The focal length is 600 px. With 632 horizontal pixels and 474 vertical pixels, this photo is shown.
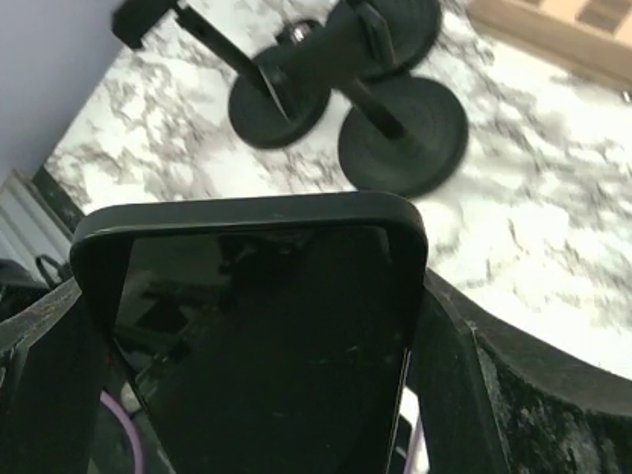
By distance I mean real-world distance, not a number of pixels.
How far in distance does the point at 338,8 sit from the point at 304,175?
0.563ft

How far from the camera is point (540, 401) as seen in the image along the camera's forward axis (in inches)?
2.82

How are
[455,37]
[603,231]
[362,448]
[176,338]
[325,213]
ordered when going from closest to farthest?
[325,213] < [176,338] < [362,448] < [603,231] < [455,37]

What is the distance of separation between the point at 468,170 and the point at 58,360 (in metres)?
0.411

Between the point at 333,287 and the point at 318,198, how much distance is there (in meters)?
0.021

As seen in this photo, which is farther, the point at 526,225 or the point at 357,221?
the point at 526,225

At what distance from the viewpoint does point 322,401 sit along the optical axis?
152 mm

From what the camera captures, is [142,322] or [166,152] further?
[166,152]

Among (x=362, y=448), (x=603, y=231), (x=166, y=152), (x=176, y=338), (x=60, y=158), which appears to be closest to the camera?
(x=176, y=338)

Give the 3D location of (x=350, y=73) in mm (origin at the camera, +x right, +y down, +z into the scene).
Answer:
(20, -98, 353)

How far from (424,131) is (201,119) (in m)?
0.258

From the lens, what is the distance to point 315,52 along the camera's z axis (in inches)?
13.23

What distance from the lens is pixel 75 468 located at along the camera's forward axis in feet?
0.385

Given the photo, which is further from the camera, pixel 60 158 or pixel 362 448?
pixel 60 158

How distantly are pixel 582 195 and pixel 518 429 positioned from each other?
39.4cm

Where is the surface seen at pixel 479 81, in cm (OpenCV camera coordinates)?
(13.4, -12.8, 48.9)

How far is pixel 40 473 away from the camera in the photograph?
0.101 metres

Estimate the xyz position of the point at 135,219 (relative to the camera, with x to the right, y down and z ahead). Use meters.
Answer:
(-0.034, -0.003, 0.111)

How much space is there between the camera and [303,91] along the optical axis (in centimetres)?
34.7

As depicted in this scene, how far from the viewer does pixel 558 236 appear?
43.2cm

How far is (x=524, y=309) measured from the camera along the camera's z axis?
16.98 inches

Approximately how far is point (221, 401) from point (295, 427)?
0.022m

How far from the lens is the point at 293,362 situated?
14.1cm
